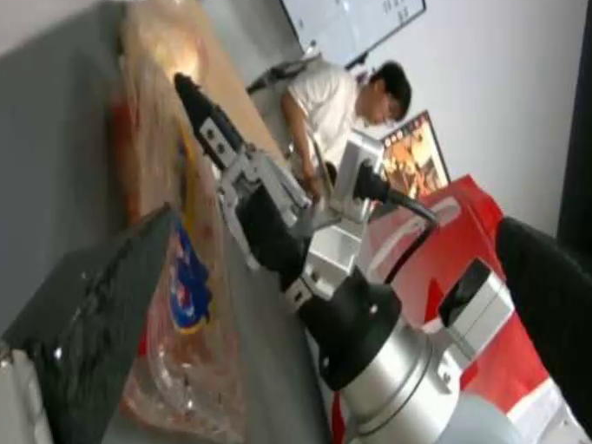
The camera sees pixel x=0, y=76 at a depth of 21.9 cm.
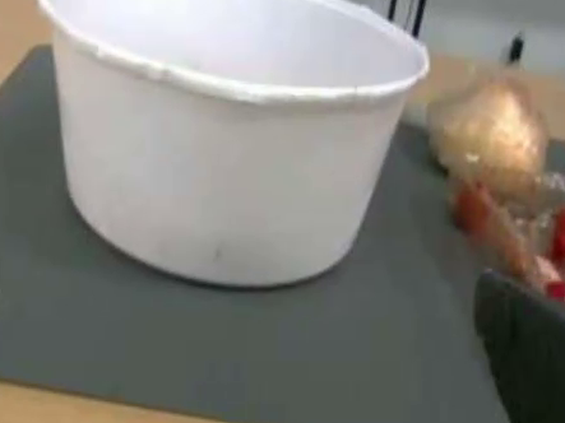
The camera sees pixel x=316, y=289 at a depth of 35.8 cm.
